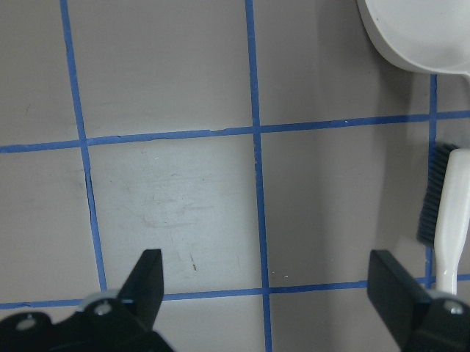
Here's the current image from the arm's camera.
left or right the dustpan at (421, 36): right
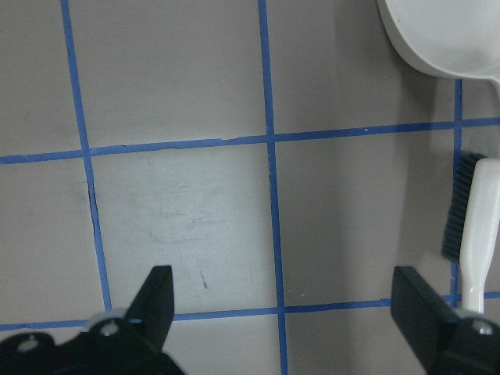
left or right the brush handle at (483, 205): right
